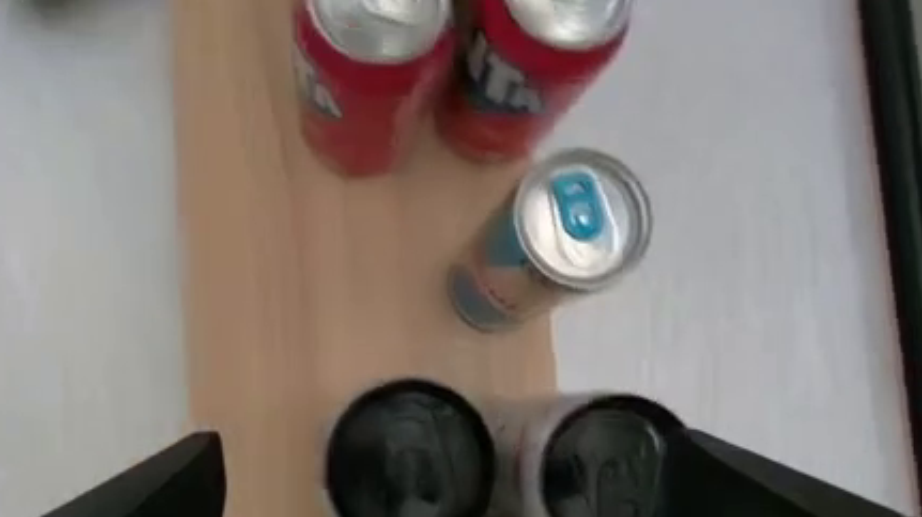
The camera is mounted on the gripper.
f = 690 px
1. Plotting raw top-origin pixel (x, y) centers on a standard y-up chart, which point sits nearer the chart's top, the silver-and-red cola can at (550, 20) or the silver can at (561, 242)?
the silver can
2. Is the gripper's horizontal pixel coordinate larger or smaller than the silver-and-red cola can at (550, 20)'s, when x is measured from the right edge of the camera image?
larger
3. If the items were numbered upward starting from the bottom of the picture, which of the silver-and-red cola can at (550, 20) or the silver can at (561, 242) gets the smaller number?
the silver can
